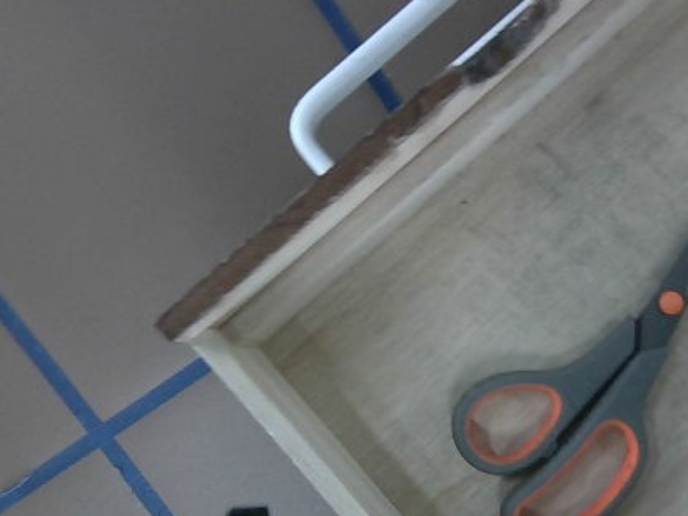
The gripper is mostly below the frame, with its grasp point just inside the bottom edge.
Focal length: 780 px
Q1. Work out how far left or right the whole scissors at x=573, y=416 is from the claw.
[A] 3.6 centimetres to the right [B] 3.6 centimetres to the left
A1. A

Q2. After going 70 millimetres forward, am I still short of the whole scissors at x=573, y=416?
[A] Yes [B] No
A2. A

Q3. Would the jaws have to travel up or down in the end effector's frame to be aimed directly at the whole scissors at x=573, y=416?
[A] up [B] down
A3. B

